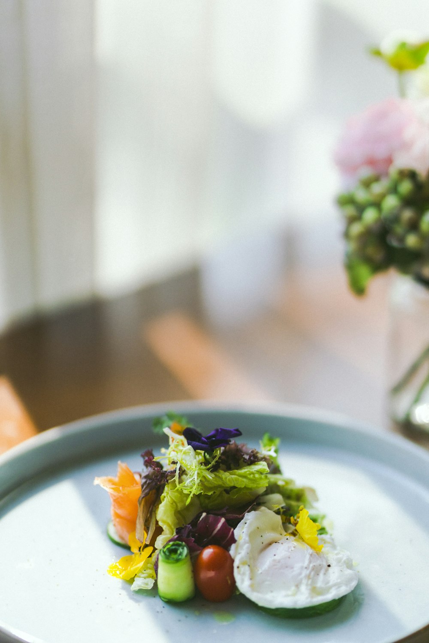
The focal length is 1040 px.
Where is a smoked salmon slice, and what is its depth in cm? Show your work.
Position in the image: (123, 499)
Edges: (119, 461), (127, 543)
Span in the image = √((127 − 119)² + (543 − 461)²) = 82 px
Physical span ≈ 4.9 cm
Distance = focal length × physical span / span in the image = 1040 × 4.9 / 82 = 62.1 cm
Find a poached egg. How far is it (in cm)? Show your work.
Position in the image: (287, 564)
Edges: (233, 545), (352, 589)
Span in the image = √((352 − 233)² + (589 − 545)²) = 127 px
Physical span ≈ 7.0 cm
Distance = focal length × physical span / span in the image = 1040 × 7.0 / 127 = 57.3 cm
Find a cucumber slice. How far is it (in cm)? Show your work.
Position in the image: (303, 609)
Edges: (260, 609), (337, 605)
Span in the image = √((337 − 260)² + (609 − 605)²) = 77 px
Physical span ≈ 4.2 cm
Distance = focal length × physical span / span in the image = 1040 × 4.2 / 77 = 56.7 cm
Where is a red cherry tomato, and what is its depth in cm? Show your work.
Position in the image: (215, 573)
Edges: (211, 545), (218, 602)
Span in the image = √((218 − 211)² + (602 − 545)²) = 57 px
Physical span ≈ 3.2 cm
Distance = focal length × physical span / span in the image = 1040 × 3.2 / 57 = 58.4 cm
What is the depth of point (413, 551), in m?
0.621
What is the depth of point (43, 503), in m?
0.656
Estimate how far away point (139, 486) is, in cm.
62.9
